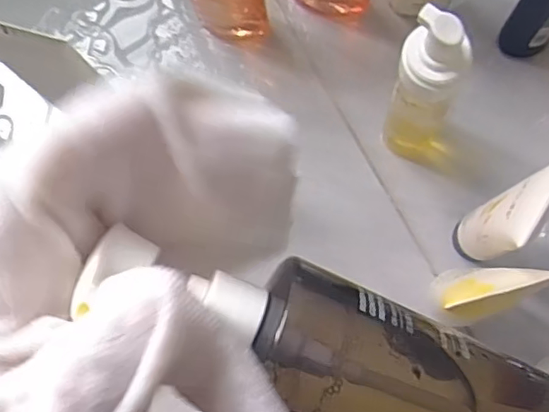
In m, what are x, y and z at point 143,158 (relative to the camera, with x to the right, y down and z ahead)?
(-0.037, -0.012, 0.166)

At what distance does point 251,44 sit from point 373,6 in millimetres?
116

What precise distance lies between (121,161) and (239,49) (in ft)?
1.339

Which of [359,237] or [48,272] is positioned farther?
[359,237]

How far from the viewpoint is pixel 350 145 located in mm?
519

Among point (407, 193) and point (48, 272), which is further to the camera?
point (407, 193)

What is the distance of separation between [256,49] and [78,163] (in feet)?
1.364

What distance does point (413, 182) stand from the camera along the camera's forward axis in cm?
51.5

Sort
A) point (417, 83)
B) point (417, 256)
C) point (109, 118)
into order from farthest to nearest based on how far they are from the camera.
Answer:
1. point (417, 256)
2. point (417, 83)
3. point (109, 118)

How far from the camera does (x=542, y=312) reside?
0.497 meters

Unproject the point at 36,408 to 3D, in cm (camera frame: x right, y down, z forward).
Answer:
(-6.6, 5.7, 15.7)

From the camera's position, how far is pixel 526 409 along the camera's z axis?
22.3 centimetres

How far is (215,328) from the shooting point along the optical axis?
15.0cm

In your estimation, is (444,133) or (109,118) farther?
(444,133)

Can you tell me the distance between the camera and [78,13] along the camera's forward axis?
0.580 meters

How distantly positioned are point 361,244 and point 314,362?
306 millimetres

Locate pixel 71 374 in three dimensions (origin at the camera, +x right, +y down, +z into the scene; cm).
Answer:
(-5.5, 4.6, 15.2)

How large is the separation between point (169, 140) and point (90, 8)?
0.469m

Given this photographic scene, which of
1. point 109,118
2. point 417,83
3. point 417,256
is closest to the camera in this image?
point 109,118

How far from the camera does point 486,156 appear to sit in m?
0.511

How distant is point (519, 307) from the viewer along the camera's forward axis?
1.662 feet

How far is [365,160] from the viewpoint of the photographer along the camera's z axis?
1.704 ft

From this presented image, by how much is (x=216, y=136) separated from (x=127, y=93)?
0.025 meters
